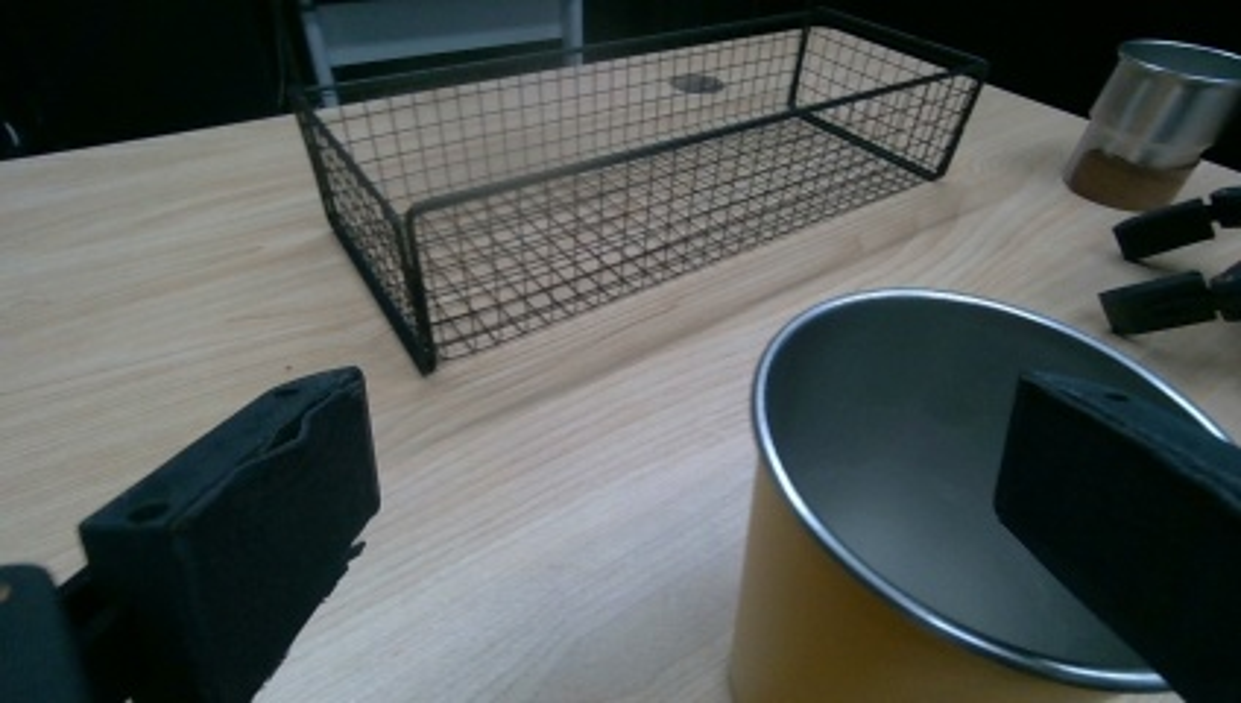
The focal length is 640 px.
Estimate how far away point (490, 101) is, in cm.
51.0
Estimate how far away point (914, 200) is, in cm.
41.2
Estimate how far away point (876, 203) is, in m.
0.406
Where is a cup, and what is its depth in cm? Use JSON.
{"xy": [1169, 98], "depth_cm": 37.3}
